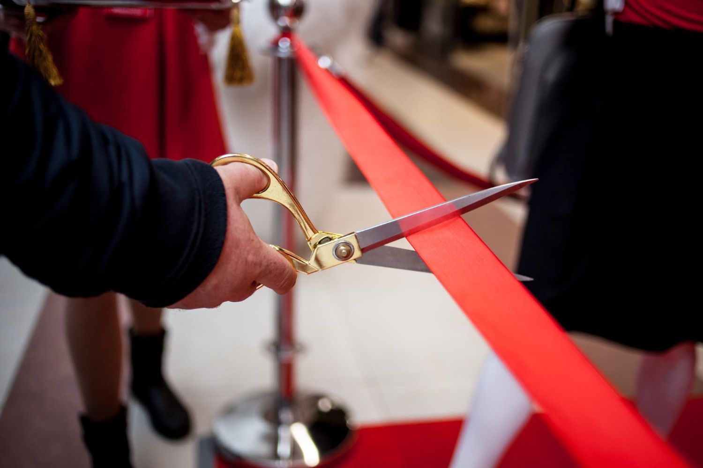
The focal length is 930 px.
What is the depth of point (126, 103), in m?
0.856
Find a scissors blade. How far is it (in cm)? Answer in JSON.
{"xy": [432, 215], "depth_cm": 61.6}
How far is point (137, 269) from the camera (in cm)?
56.0
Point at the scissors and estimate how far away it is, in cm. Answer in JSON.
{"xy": [371, 235], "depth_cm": 61.7}
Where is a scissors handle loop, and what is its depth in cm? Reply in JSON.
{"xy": [278, 193], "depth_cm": 62.4}
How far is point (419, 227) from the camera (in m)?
0.619
